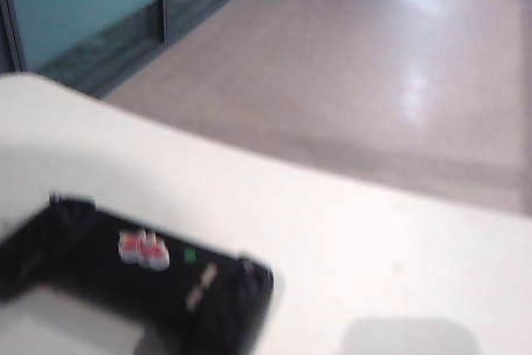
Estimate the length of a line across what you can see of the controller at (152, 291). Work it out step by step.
Actual span ~ 21.0 cm
Opposite edges: (14, 233), (255, 335)
Apparent span = sqrt((255 - 14)**2 + (335 - 233)**2) = 262 px
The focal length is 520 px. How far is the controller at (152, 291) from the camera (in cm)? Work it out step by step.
Depth = focal length * actual span / apparent span = 520 * 21.0 / 262 = 41.7 cm
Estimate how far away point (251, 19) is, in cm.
288.5
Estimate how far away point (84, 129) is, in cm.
62.5
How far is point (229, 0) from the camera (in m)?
3.09
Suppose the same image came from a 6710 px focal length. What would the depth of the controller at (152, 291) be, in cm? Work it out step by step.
Depth = focal length * actual span / apparent span = 6710 * 21.0 / 262 = 537.8 cm
